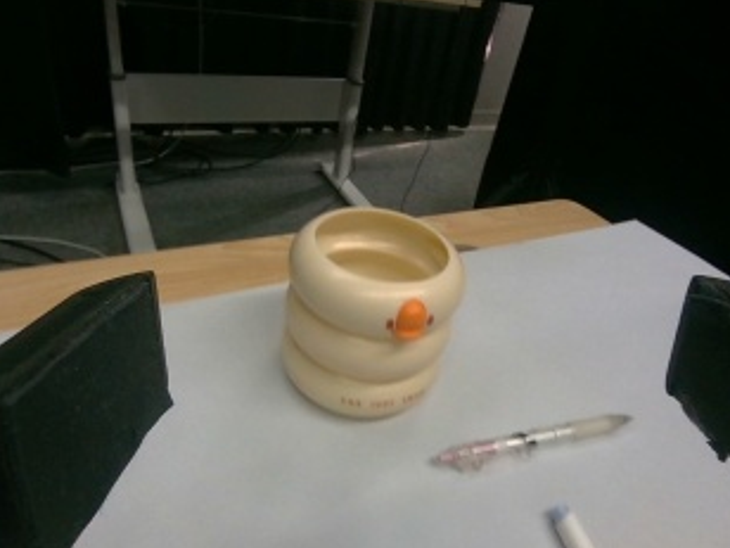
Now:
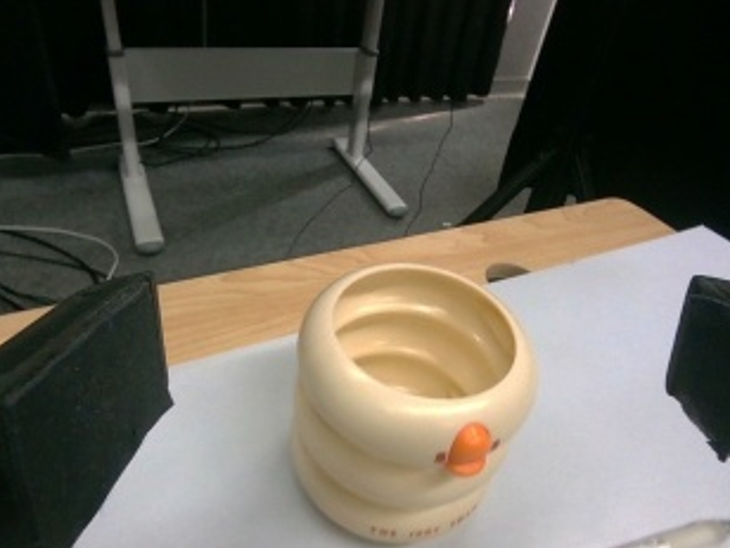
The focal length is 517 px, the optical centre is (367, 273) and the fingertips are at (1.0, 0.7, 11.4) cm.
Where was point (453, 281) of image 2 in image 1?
[406, 221]
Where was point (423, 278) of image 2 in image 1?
[383, 221]
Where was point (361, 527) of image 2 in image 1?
[335, 400]
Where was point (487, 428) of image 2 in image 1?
[423, 304]
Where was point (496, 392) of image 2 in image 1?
[431, 283]
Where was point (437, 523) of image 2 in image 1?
[392, 396]
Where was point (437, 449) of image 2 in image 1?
[387, 317]
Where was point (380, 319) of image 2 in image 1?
[351, 253]
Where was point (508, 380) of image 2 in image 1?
[440, 278]
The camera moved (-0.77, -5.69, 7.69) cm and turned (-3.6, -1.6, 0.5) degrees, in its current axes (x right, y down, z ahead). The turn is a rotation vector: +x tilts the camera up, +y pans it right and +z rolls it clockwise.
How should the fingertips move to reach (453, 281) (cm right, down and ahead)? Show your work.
In image 1: (406, 221)
Lens distortion: small
Corrected for the turn = (406, 221) rotated by (3.6, 1.6, -0.5) degrees = (420, 187)
Shift in y = 187 - 281 = -94 px
Pixels from centre = 187 - 273 = -86 px
Depth = (focal length * move down - pixels from centre * move ahead) / shift = (517 * (-5.69) - (-86) * 7.69) / (-94) = (-2941.73 - (-661.34)) / (-94) = -2280.39 / (-94) = 24.3 cm
Right of the camera = (x - centre x) * depth / focal length = (453 - 367) * 24.3 / 517 = 4.0 cm
Down from the camera = (y - centre y) * depth / focal length = (281 - 273) * 24.3 / 517 = 0.4 cm
Offset = (right, down, depth) - fingertips = (4.0, 0.4, 24.3) - (1.0, 0.7, 11.4) = (3.0, -0.3, 12.9) cm
Between the fingers? no
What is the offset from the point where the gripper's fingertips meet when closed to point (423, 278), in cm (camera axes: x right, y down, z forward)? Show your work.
In image 1: (383, 221)
Lens distortion: small
Corrected for the turn = (383, 221) rotated by (3.6, 1.6, -0.5) degrees = (397, 188)
Shift in y = 188 - 278 = -90 px
Pixels from centre = 188 - 273 = -85 px
Depth = (focal length * move down - pixels from centre * move ahead) / shift = (517 * (-5.69) - (-85) * 7.69) / (-90) = (-2941.73 - (-653.65)) / (-90) = -2288.08 / (-90) = 25.4 cm
Right of the camera = (x - centre x) * depth / focal length = (423 - 367) * 25.4 / 517 = 2.8 cm
Down from the camera = (y - centre y) * depth / focal length = (278 - 273) * 25.4 / 517 = 0.2 cm
Offset = (right, down, depth) - fingertips = (2.8, 0.2, 25.4) - (1.0, 0.7, 11.4) = (1.8, -0.5, 14.0) cm
Between the fingers? no
